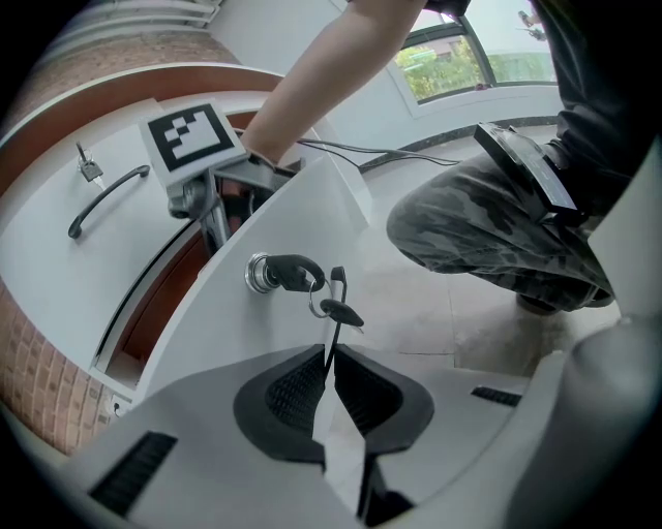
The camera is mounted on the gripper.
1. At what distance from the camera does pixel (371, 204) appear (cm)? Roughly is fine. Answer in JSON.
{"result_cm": 97}
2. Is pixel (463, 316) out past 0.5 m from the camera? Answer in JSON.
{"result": false}
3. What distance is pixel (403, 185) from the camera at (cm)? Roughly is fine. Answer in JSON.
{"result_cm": 93}
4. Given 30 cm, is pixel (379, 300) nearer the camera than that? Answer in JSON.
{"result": false}
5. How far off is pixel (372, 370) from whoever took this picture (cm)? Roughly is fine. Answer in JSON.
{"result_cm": 7}
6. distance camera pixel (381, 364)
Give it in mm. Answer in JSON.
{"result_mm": 73}
